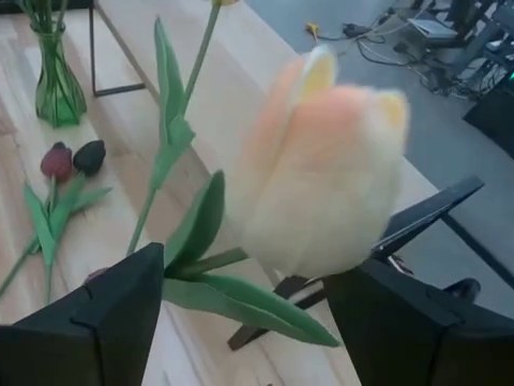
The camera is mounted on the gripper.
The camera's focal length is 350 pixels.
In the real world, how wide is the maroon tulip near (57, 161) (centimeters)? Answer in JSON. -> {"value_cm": 4.1}
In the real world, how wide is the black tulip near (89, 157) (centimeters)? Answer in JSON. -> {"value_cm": 4.5}
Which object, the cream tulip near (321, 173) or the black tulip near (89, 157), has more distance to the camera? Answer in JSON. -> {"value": "black tulip"}
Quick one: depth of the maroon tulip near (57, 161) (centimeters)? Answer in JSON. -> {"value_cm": 40.0}
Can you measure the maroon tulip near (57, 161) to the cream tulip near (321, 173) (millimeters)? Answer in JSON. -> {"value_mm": 386}
